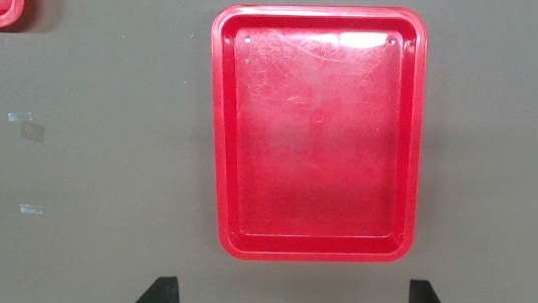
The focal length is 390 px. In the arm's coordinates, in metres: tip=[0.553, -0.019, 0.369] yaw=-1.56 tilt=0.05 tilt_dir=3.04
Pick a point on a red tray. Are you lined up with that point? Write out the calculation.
Red tray: pixel (319, 132)
Where the gripper would land: (314, 144)
Offset right in the picture: about 0.007 m
Offset up in the picture: about 0.016 m
Picture right, in the arm's axes = (cos(yaw), sin(yaw)) = (cos(-1.56), sin(-1.56)) = (0.011, -1.000)
Picture up, in the arm's axes = (-sin(yaw), cos(yaw)) = (1.000, 0.011)
Move = offset right * picture right + offset up * picture up = 0.007 * (0.011, -1.000) + 0.016 * (1.000, 0.011) = (0.016, -0.007) m
New position = tip + move = (0.553, -0.019) + (0.016, -0.007) = (0.569, -0.026) m
Distance to move = sqrt(0.016^2 + (-0.007)^2) = 0.017 m
Lined up (within 0.02 m)? 0.017 < 0.02, so yes
